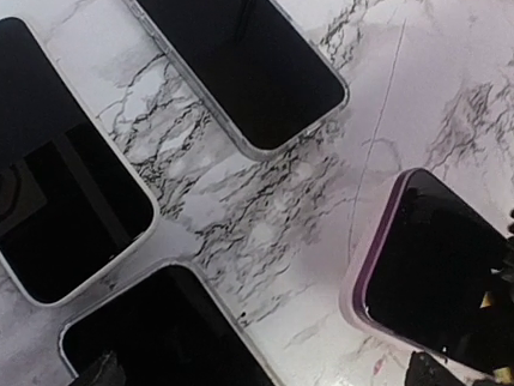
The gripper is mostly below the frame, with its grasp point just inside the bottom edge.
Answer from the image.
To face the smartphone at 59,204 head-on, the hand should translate 92 millimetres left and 4 millimetres up.
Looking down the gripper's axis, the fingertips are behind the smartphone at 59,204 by 82 millimetres.
